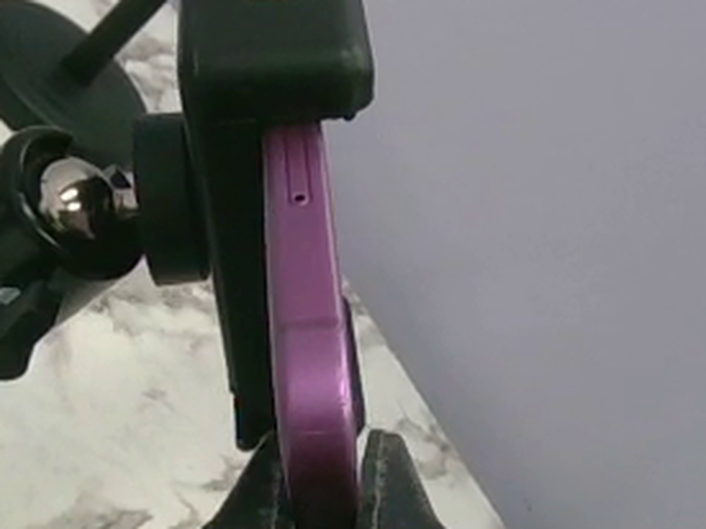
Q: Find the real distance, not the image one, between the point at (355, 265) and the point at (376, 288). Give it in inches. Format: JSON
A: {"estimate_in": 1}
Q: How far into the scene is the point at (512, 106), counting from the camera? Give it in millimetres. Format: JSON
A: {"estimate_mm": 674}
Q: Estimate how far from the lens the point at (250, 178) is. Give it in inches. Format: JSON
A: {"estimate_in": 5}
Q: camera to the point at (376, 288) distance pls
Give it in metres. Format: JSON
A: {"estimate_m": 0.72}
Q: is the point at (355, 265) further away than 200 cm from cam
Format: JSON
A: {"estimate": false}
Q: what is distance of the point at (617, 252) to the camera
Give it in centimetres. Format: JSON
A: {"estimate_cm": 65}
